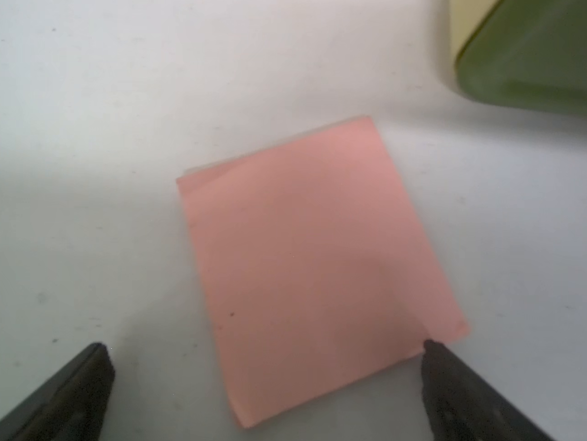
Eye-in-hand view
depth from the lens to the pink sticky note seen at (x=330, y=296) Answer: Around 0.101 metres
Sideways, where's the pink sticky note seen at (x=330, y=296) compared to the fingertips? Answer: 0.019 metres to the right
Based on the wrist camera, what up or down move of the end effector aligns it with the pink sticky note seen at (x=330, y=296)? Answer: 0.012 metres up
